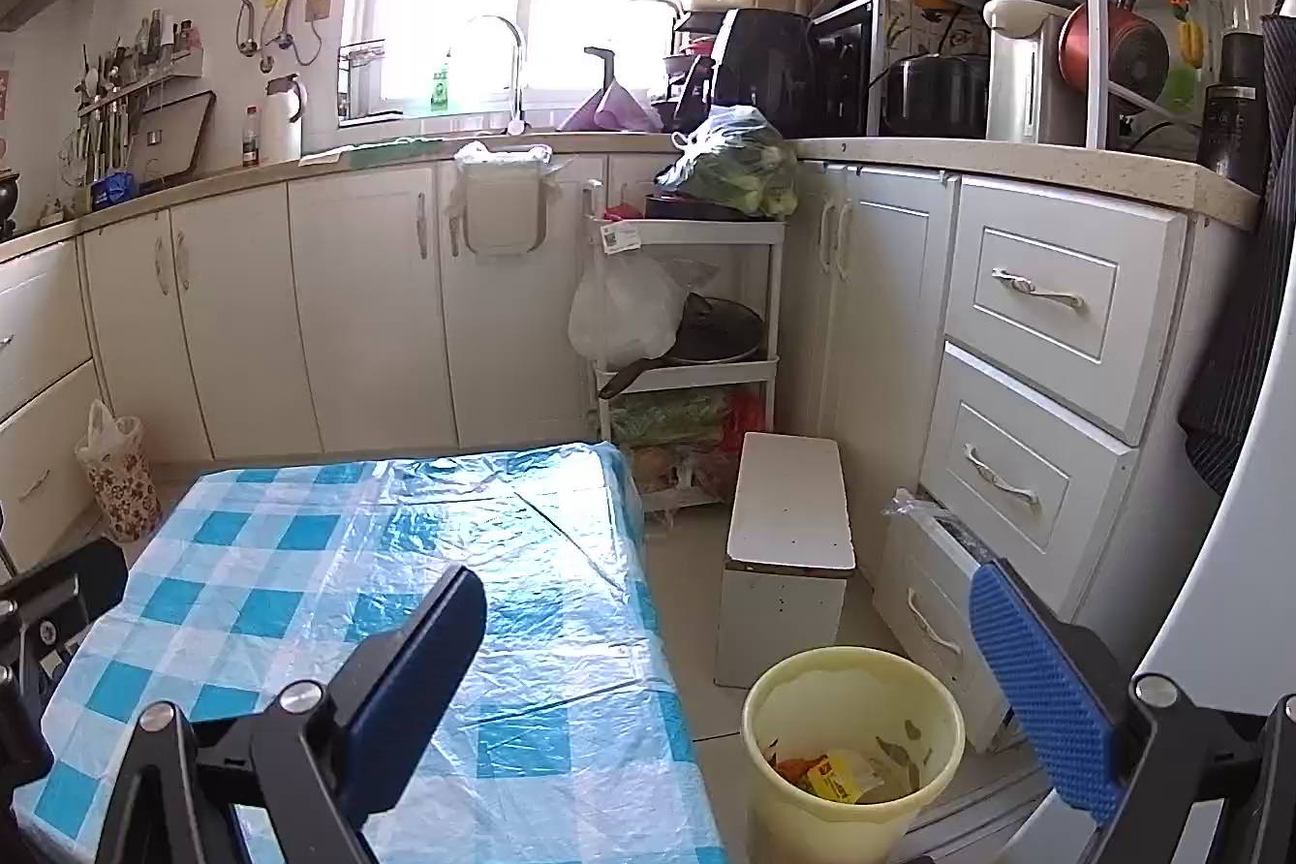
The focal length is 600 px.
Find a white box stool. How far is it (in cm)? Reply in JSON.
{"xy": [789, 562], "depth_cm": 73.9}
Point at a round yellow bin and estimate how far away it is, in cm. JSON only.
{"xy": [871, 702], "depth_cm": 60.8}
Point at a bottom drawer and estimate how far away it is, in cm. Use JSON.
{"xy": [924, 579], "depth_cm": 76.2}
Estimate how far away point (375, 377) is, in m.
1.21
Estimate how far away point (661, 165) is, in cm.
121.0
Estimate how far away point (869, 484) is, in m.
0.99
